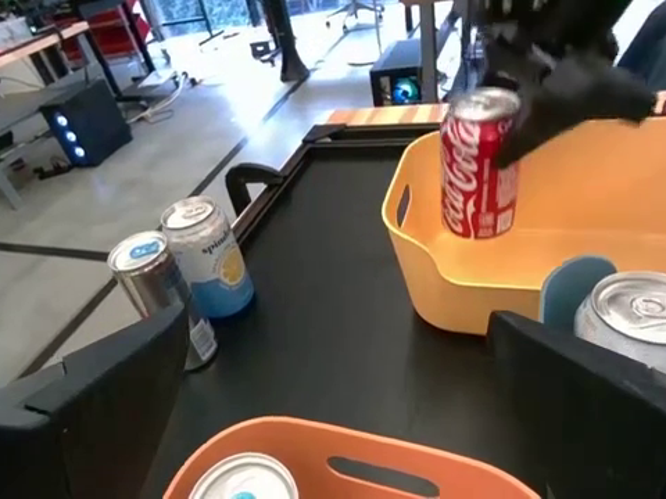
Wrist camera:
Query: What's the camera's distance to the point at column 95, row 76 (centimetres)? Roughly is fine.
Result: Approx. 337 centimetres.
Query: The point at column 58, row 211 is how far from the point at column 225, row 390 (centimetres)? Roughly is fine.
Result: Approx. 289 centimetres.
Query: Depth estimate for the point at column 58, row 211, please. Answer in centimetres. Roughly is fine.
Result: Approx. 274 centimetres.
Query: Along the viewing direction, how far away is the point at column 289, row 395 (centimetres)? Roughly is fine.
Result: Approx. 39 centimetres.
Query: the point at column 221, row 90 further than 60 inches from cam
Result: Yes.
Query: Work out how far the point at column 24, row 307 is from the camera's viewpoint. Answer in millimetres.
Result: Approx. 2004 millimetres.
